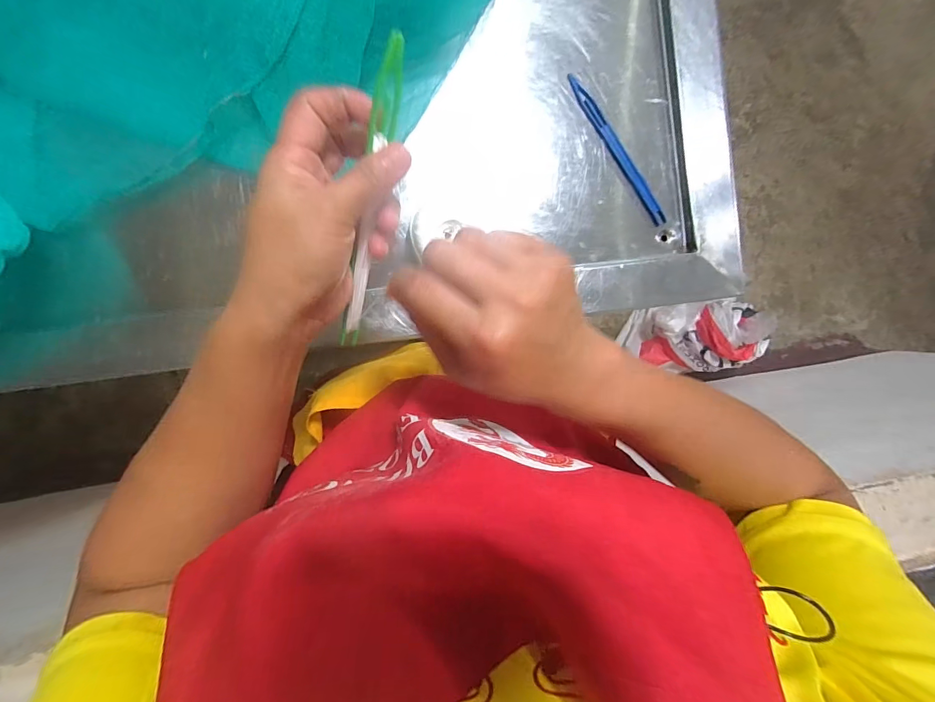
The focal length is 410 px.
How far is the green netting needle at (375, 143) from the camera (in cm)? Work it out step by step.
Edge pixels: (396, 29), (349, 339)
True span ~ 18.8 cm
Apparent span = sqrt((396 - 349)**2 + (339 - 29)**2) = 314 px
Depth = focal length * true span / apparent span = 410 * 18.8 / 314 = 24.5 cm
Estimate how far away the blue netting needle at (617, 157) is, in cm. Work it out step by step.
Edge pixels: (569, 74), (664, 225)
True span ~ 19.1 cm
Apparent span = sqrt((664 - 569)**2 + (225 - 74)**2) = 178 px
Depth = focal length * true span / apparent span = 410 * 19.1 / 178 = 44.0 cm
